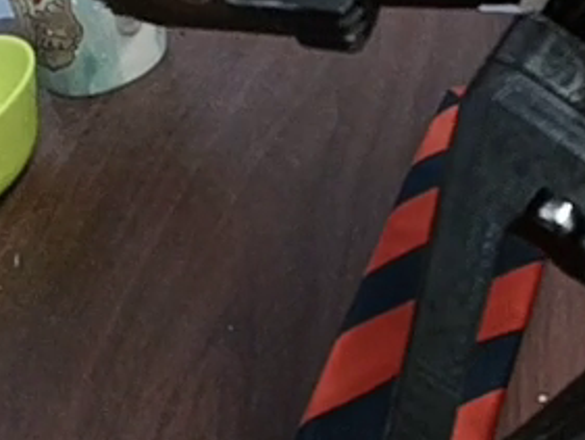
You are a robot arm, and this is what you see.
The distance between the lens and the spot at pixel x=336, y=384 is 21.8 cm.
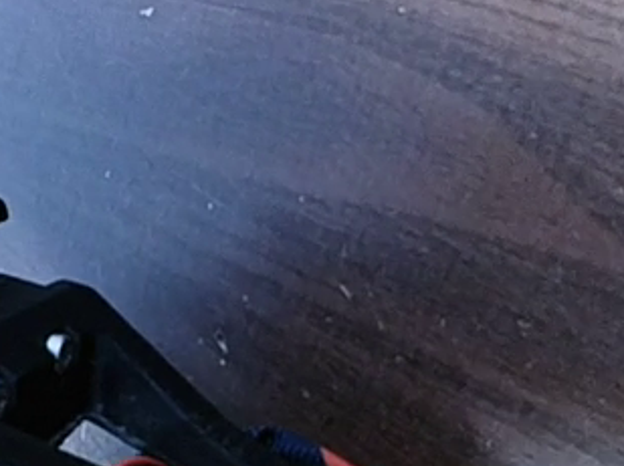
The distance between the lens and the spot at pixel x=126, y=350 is 11.9 cm.
